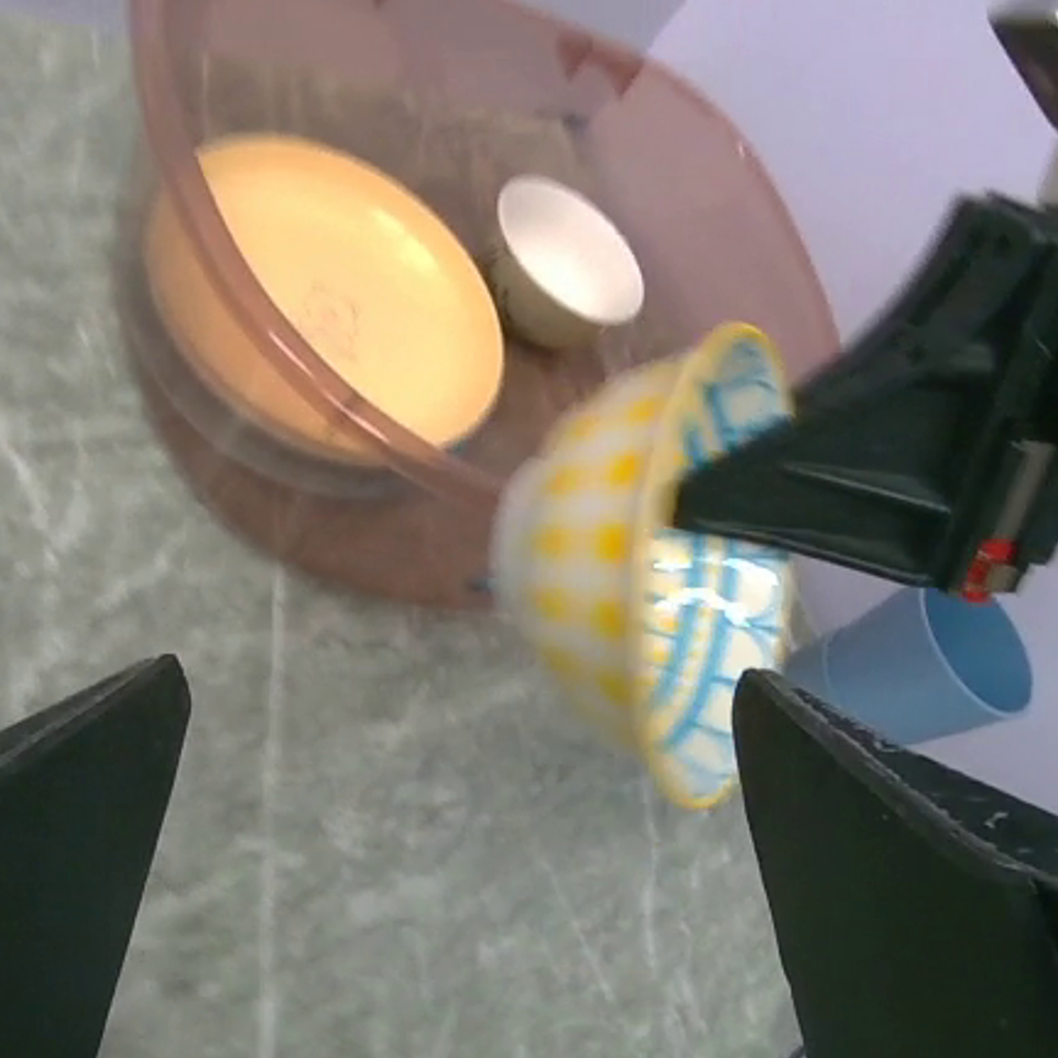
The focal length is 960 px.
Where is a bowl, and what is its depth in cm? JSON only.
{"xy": [635, 677], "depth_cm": 20.5}
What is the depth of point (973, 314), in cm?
24.5
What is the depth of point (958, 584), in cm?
26.8
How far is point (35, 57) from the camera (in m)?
0.539
